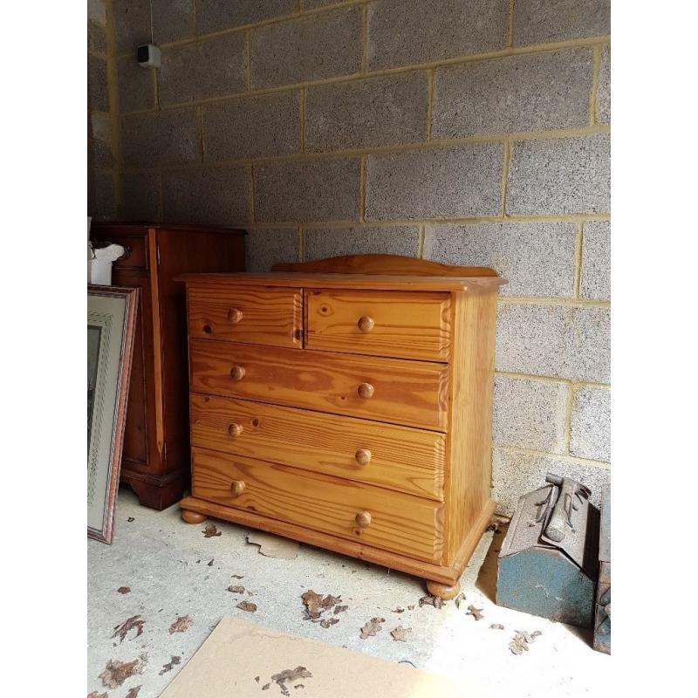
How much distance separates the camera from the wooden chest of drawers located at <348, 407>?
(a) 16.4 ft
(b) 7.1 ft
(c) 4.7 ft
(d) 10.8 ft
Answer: b
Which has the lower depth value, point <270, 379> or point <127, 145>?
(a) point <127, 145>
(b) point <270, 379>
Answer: b
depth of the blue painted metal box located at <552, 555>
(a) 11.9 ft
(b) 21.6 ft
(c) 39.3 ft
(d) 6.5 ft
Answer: d
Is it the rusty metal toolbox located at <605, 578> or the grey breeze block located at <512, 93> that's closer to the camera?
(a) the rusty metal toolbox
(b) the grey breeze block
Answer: a
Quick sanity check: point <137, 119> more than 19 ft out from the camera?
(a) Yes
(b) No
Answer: b
